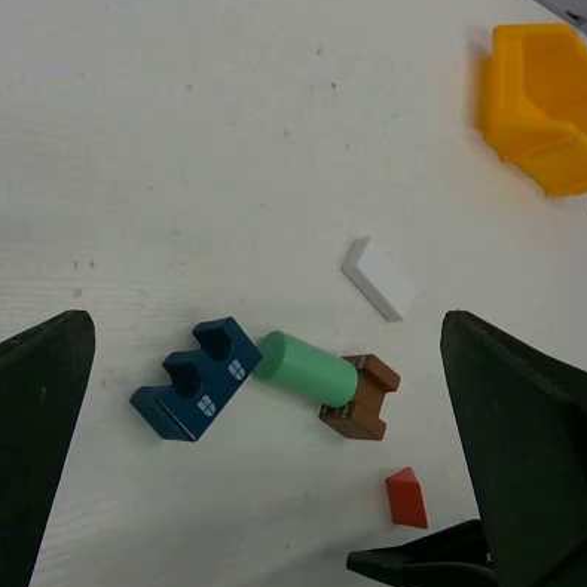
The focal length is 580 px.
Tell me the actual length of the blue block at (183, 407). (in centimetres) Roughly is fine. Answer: 6 centimetres
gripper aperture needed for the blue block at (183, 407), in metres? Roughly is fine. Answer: 0.04 metres
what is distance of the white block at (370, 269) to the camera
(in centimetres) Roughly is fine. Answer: 40 centimetres
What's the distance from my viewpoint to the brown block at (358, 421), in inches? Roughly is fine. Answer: 14 inches
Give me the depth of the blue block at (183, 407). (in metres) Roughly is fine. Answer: 0.27 metres
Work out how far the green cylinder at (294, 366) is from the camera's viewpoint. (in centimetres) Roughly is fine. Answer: 32 centimetres
